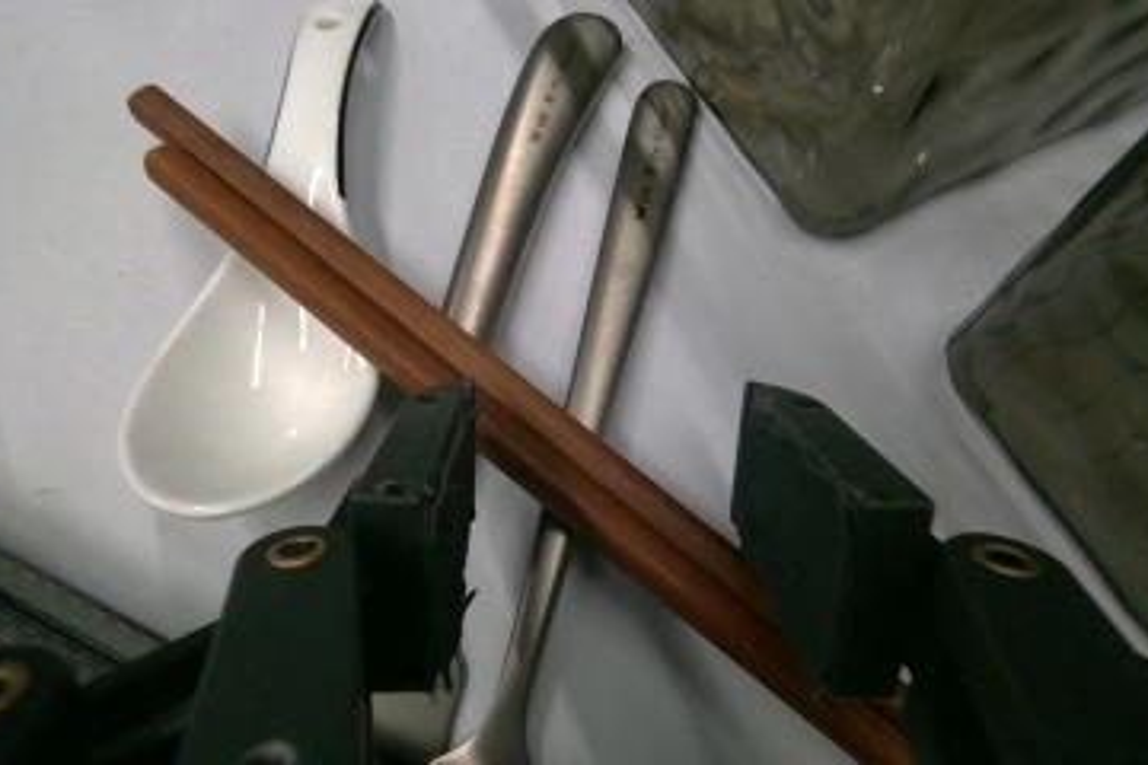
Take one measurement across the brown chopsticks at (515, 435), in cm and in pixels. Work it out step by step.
True size ≈ 1.3 cm
Endpoints: (495, 461), (547, 397)
Size in the image = √((547 - 495)² + (461 - 397)²) = 82 px
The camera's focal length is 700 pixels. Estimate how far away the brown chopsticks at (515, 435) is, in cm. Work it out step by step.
Distance = focal length × true size / size in the image = 700 × 1.3 / 82 = 11.1 cm
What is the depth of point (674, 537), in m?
0.104
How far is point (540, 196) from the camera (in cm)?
13.9
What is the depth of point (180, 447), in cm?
11.4
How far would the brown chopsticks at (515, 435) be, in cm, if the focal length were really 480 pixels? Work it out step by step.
Distance = focal length × true size / size in the image = 480 × 1.3 / 82 = 7.6 cm
